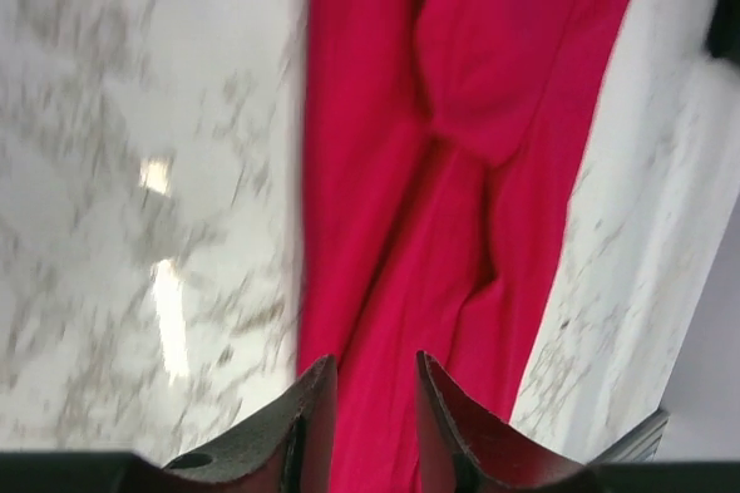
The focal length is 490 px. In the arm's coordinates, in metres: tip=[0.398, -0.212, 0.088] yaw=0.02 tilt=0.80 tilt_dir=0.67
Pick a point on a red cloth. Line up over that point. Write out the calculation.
Red cloth: at (450, 109)
Going straight down, the gripper lands at: (255, 289)
Offset right in the picture ≈ 0.095 m
Offset up in the picture ≈ 0.067 m
Picture right, in the arm's axes = (cos(yaw), sin(yaw)) = (cos(0.02), sin(0.02)) = (1.000, 0.020)
Picture up, in the arm's axes = (-sin(yaw), cos(yaw)) = (-0.020, 1.000)
Move = offset right · picture right + offset up · picture up = 0.095 · (1.000, 0.020) + 0.067 · (-0.020, 1.000) = (0.094, 0.069) m
Goal = tip + move = (0.398, -0.212) + (0.094, 0.069) = (0.492, -0.143) m
Length of the move = √(0.094² + 0.069²) = 0.117 m
Lined up before the move (within 0.02 m)? 0.117 ≥ 0.02, so no
